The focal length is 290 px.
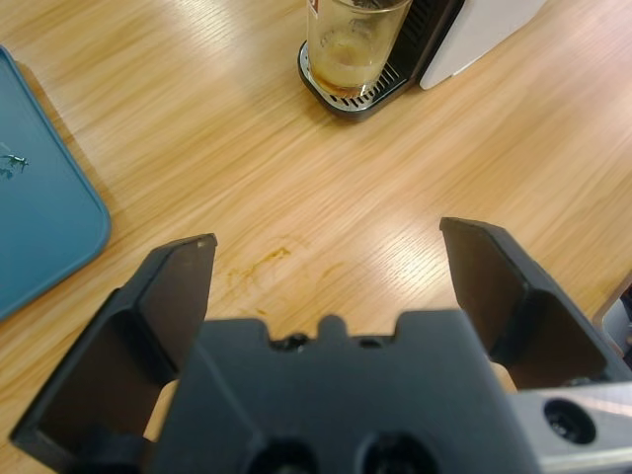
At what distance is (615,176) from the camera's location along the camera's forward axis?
0.302 meters

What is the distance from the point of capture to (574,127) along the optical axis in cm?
30.5

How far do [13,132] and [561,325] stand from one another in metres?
0.385

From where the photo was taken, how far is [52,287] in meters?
0.230

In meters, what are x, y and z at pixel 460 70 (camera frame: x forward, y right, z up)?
(0.297, 0.141, 0.189)

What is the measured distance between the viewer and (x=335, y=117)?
0.278m

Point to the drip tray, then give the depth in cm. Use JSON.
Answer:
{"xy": [356, 102], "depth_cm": 25.5}

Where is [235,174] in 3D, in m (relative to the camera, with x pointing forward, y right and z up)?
(0.260, -0.077, 0.073)

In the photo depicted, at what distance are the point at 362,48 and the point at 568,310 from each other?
0.212 meters

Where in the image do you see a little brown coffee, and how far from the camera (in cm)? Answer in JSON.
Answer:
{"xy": [347, 79], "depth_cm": 23.5}

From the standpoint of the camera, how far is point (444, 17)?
206 millimetres

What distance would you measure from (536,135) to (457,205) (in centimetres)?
12.0

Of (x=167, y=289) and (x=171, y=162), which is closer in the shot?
(x=167, y=289)

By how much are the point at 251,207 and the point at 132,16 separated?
0.718 feet

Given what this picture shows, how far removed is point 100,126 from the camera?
252 millimetres

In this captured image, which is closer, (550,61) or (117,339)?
(117,339)

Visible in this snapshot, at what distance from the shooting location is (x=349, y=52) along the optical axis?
21.0 cm

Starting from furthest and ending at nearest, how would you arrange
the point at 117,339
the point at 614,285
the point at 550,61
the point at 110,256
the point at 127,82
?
the point at 550,61, the point at 614,285, the point at 127,82, the point at 110,256, the point at 117,339

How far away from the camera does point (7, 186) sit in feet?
0.771

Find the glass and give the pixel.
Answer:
(355, 39)
